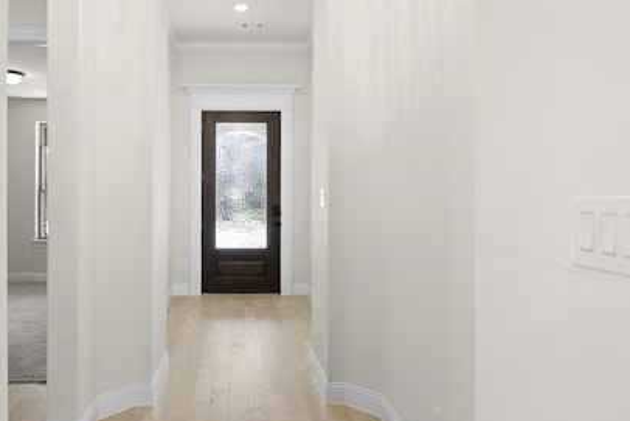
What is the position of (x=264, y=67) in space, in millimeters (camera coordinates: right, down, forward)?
(-556, -1561, 6482)

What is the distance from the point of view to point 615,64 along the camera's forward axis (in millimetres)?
968

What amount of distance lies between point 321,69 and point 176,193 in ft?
11.0

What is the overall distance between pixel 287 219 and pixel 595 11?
5.65 metres

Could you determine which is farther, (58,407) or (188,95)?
(188,95)

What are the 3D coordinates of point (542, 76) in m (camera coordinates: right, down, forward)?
(0.41, -0.25, 1.15)

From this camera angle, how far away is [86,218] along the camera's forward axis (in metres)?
2.73

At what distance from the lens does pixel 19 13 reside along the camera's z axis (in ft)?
14.2

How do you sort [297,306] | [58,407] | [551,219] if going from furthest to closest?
[297,306] > [58,407] > [551,219]

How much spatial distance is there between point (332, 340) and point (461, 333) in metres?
1.35

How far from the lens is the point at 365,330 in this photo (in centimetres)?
323

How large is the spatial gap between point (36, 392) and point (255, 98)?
396 centimetres

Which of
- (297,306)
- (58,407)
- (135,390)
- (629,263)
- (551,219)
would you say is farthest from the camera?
(297,306)

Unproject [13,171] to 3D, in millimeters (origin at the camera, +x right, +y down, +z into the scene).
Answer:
(-3965, -504, 7501)

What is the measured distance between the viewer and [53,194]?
259 centimetres

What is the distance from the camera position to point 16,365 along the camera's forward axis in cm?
386

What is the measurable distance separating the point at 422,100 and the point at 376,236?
852 mm

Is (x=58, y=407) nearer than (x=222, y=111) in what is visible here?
Yes

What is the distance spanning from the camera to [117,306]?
120 inches

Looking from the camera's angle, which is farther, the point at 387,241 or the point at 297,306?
the point at 297,306

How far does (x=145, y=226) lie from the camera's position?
3.15m

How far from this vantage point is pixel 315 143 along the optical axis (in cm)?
369

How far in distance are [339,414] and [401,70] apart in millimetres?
1751
